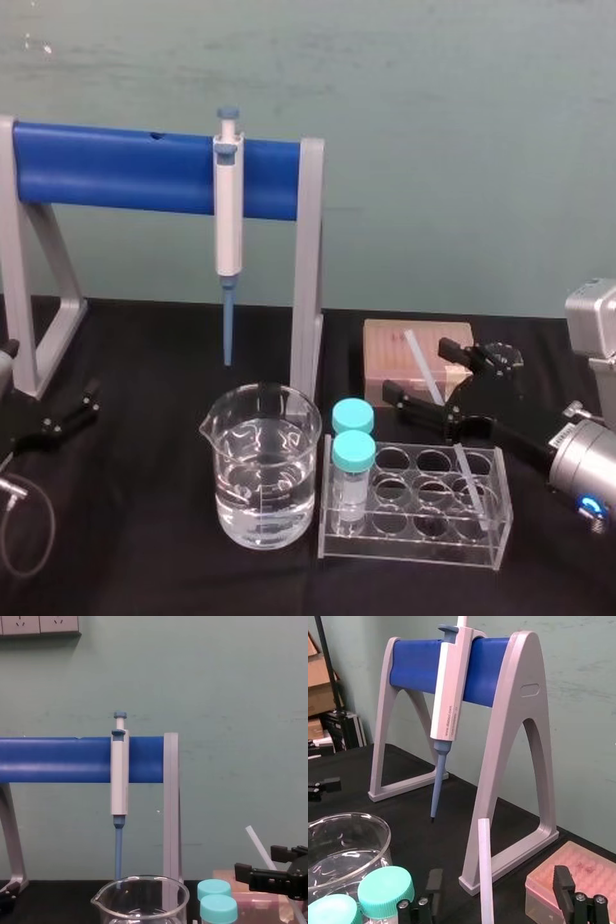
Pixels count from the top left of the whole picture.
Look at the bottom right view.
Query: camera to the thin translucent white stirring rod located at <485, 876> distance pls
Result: Close to 15.4 cm.
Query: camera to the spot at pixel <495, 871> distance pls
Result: Close to 32.6 cm.
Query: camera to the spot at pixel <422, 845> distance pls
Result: Close to 40.2 cm.
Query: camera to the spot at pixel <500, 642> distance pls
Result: Close to 27.3 cm.
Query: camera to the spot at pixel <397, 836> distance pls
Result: Close to 42.4 cm.
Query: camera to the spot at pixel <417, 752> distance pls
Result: Close to 129.1 cm.
